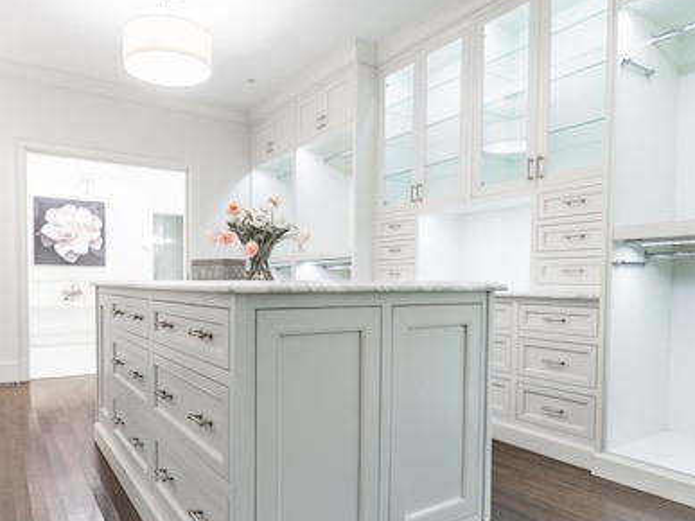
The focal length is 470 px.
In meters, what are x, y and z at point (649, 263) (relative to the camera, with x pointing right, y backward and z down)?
(1.48, -2.65, 0.04)

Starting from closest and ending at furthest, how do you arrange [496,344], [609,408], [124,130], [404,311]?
[404,311] → [609,408] → [496,344] → [124,130]

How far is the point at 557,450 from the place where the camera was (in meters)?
2.55

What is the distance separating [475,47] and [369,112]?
967 mm

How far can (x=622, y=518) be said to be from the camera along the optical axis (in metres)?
1.93

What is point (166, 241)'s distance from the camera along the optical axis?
294 inches

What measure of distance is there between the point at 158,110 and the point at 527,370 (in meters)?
4.11

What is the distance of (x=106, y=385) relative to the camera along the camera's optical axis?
2.25 meters

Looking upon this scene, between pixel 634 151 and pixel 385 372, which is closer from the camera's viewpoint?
pixel 385 372

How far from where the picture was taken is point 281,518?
110 centimetres

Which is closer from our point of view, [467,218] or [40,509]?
[40,509]

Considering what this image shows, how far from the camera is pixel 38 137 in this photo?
12.9 ft

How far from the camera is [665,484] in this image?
2148 millimetres

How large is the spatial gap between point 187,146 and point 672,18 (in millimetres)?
3914

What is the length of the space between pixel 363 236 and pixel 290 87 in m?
1.81

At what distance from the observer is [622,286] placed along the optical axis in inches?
98.1

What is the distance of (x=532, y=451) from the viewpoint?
2.67 metres

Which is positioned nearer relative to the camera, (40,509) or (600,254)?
(40,509)

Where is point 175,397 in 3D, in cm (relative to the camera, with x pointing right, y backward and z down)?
(-56, -140, 44)

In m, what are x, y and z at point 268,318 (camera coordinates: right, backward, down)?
(-0.19, -1.09, 0.14)

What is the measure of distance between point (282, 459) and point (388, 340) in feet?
1.44

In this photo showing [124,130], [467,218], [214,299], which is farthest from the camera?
[124,130]

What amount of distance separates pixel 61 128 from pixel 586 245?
424 centimetres
